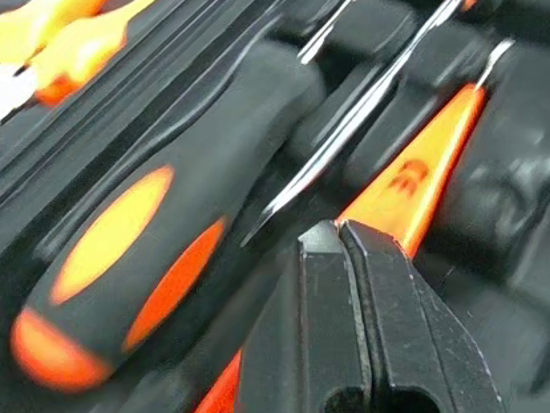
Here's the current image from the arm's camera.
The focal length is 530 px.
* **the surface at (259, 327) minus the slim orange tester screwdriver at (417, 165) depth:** -0.043 metres.
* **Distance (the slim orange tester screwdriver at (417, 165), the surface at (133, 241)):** 0.059 metres.
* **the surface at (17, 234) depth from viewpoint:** 0.107 metres.
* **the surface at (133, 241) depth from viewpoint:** 0.102 metres.
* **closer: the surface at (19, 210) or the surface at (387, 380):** The surface at (387, 380).
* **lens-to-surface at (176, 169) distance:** 0.110 metres.
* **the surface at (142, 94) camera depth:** 0.123 metres.
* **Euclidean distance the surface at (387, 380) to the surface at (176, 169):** 0.068 metres.
